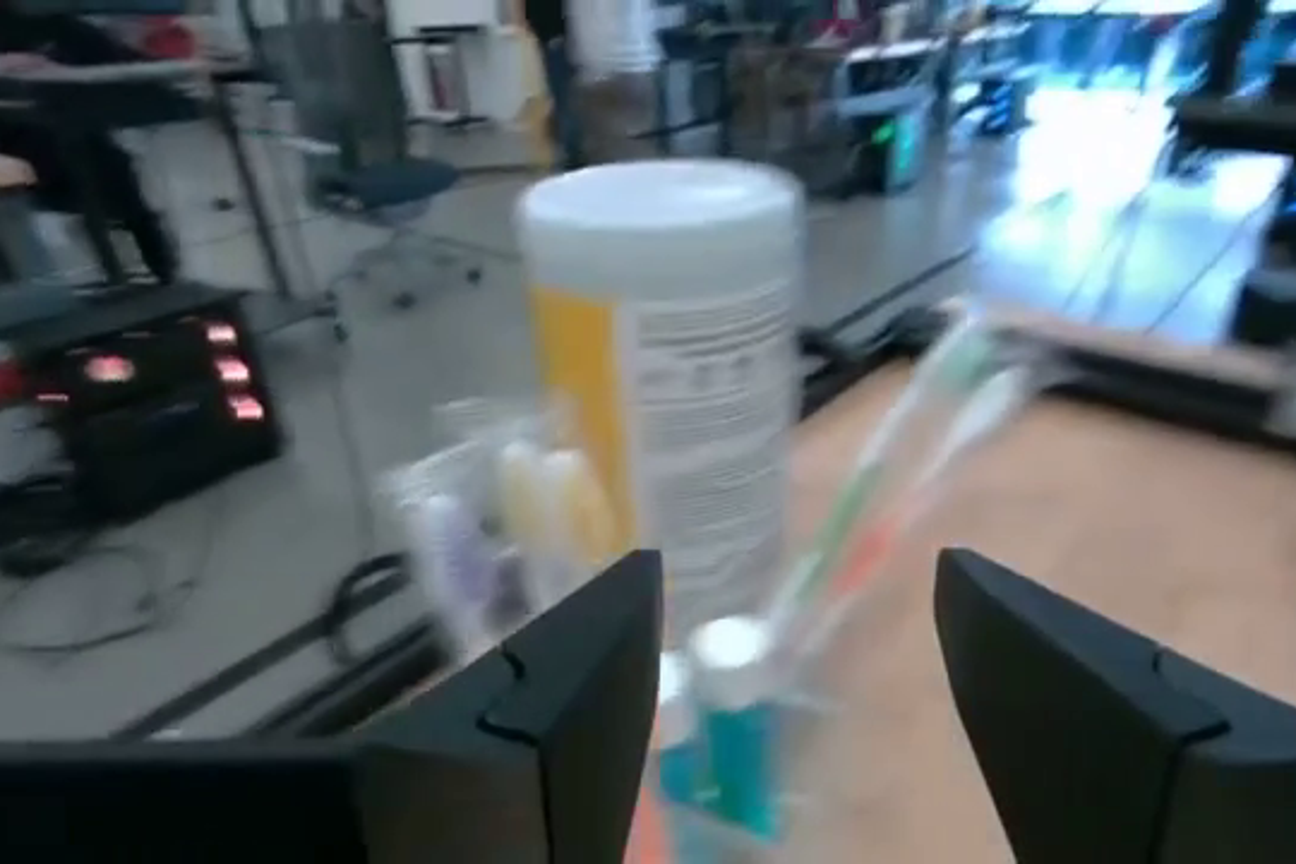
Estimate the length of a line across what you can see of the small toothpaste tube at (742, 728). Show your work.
Actual size ≈ 2.5 cm
Edges: (703, 733), (775, 725)
Apparent size = √((775 - 703)² + (733 - 725)²) = 72 px
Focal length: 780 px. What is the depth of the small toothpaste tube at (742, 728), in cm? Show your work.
Distance from the camera = focal length · actual size / apparent size = 780 · 2.5 / 72 = 27.1 cm
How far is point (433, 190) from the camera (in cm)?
325.2
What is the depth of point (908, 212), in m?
4.28
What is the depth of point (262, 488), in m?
2.10
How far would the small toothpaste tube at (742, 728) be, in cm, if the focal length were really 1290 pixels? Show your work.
Distance from the camera = focal length · actual size / apparent size = 1290 · 2.5 / 72 = 44.8 cm
